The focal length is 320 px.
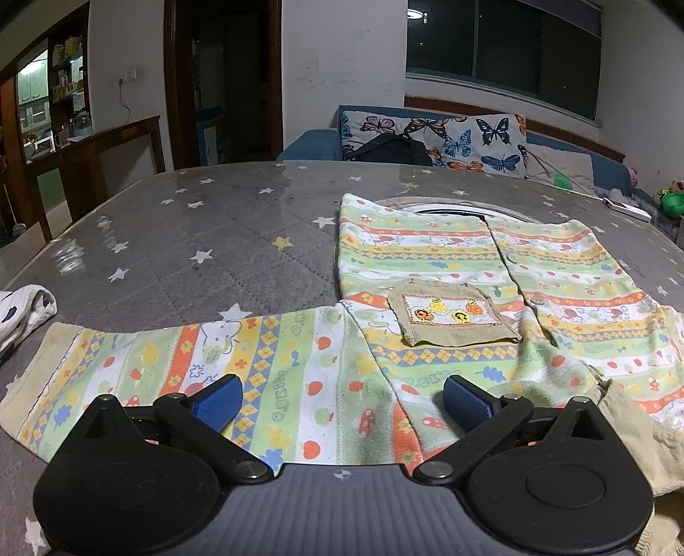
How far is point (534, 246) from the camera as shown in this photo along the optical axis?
12.00 inches

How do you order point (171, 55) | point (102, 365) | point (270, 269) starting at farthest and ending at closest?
point (171, 55)
point (270, 269)
point (102, 365)

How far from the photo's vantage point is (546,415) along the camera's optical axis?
0.089 m

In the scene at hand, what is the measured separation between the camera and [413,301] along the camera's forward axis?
0.720ft

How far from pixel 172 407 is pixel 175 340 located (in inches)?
3.80

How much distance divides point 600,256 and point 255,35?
412.7cm

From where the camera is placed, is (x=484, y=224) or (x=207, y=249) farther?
(x=484, y=224)

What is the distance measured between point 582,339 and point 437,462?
0.198m

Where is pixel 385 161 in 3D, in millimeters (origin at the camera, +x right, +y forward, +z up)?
(191, 1391, 659)

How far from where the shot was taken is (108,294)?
0.218 meters

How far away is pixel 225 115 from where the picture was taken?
9.802 ft

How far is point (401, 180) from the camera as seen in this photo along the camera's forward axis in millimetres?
457

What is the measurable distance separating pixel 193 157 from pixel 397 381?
2.538m

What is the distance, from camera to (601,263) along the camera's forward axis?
27.2cm

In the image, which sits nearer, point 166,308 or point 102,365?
point 102,365

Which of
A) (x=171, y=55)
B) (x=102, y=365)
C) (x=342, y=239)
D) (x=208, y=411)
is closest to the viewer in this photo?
(x=208, y=411)

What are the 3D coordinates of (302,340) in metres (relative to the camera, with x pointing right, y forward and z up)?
(-0.024, 0.177, -0.021)

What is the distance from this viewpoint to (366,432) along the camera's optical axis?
13.0 centimetres

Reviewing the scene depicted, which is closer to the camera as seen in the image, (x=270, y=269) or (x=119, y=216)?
(x=270, y=269)

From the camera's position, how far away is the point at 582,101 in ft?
6.370

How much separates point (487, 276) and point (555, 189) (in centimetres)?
48.0

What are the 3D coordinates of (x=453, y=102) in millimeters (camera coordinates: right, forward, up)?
(757, 1824, 1401)

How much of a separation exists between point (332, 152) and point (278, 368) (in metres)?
1.366
